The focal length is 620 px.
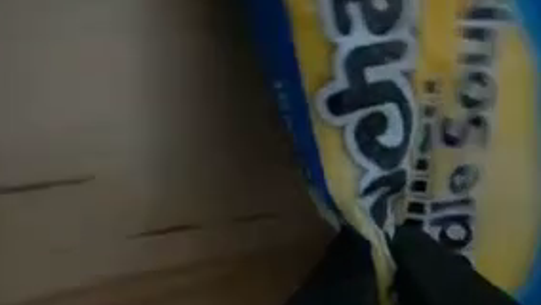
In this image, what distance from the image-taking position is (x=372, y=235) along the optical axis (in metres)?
0.095

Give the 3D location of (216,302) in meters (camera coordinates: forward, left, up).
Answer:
(0.118, 0.010, -0.028)

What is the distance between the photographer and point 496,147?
122 mm

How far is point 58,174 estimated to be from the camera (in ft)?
0.331

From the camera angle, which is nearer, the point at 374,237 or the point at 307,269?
the point at 374,237

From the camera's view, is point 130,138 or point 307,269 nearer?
point 130,138

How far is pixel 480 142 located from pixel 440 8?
28mm

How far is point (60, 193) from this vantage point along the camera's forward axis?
3.99 inches

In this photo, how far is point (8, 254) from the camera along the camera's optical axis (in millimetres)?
98

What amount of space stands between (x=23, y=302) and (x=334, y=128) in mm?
56

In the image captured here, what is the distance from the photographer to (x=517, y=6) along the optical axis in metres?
0.125

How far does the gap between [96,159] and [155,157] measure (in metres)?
0.010

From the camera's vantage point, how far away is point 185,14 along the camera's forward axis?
110 mm

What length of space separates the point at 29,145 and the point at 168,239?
1.13 inches

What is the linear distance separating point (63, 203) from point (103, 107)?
0.054 ft

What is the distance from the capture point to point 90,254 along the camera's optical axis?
105mm

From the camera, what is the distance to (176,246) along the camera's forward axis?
113 millimetres

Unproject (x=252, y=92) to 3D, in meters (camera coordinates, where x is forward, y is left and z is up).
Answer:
(0.119, 0.003, 0.011)

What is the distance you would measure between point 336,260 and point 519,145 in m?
0.060

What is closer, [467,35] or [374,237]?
[374,237]

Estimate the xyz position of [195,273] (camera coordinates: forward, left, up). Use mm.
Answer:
(116, 14, -22)
